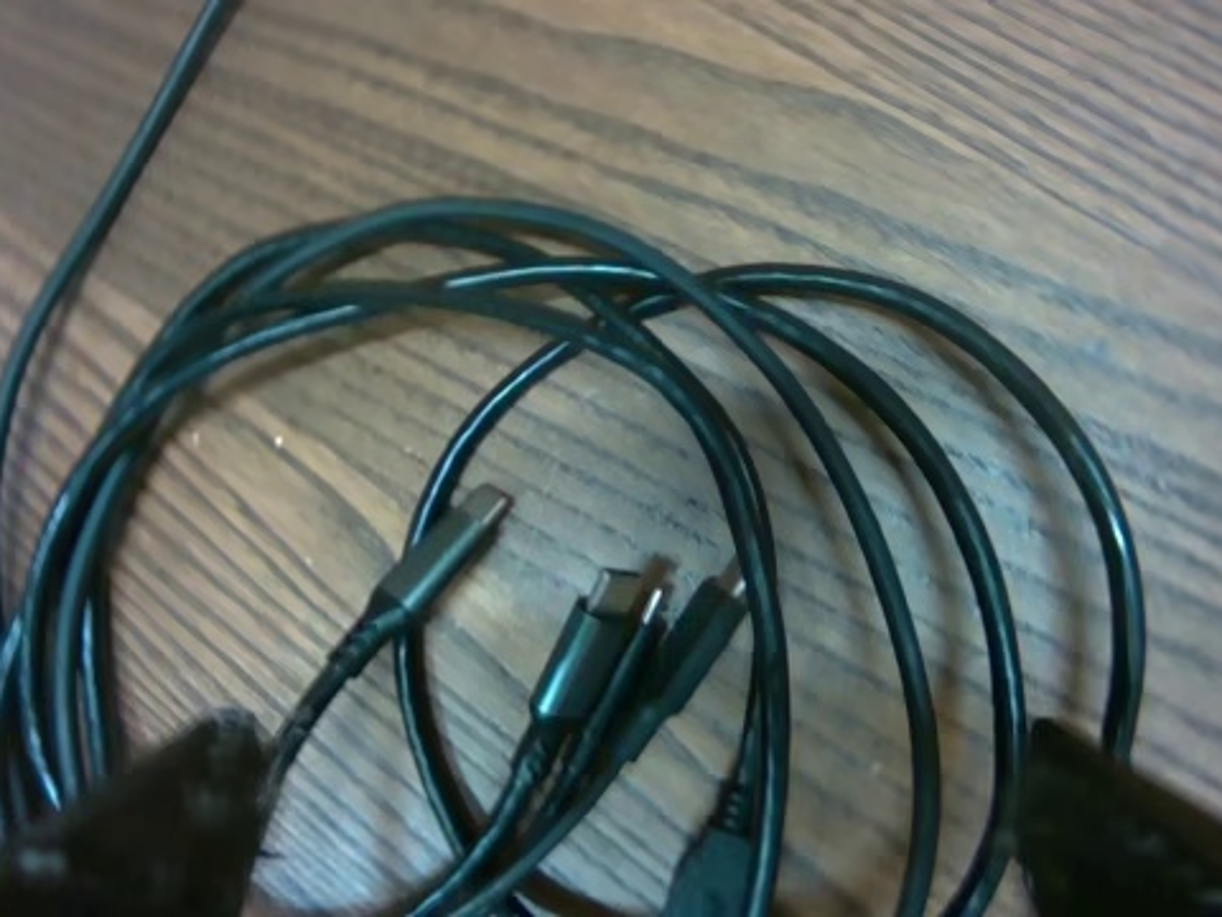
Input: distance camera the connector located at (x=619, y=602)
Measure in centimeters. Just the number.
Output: 14.7
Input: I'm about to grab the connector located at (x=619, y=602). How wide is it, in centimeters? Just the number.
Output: 1.2
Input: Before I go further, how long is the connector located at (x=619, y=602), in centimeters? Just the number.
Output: 3.2
